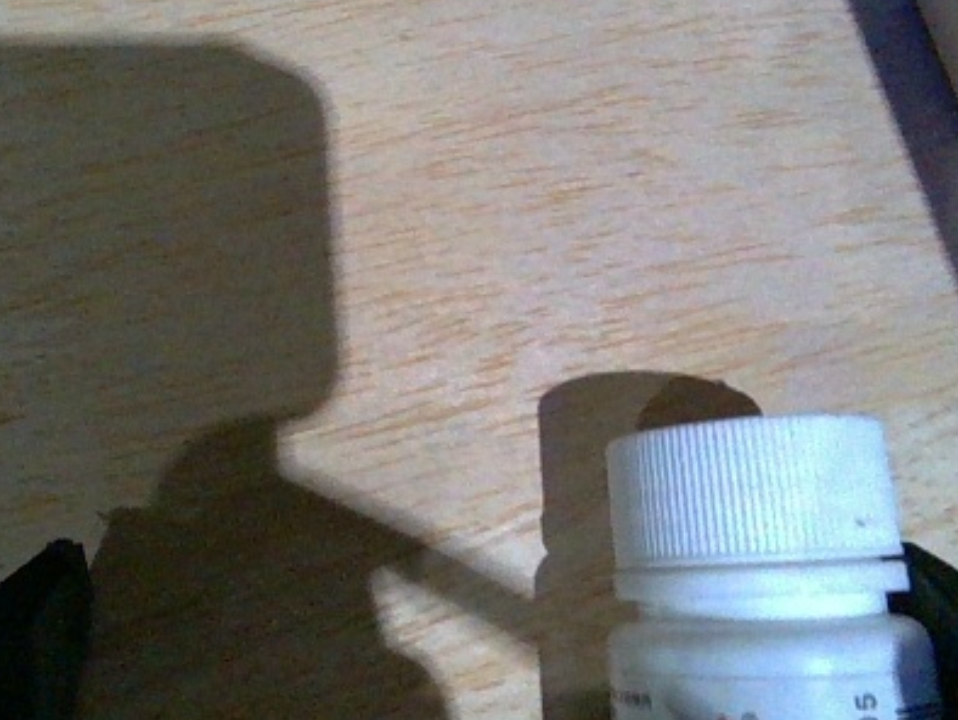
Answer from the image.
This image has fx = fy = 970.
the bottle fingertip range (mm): 32
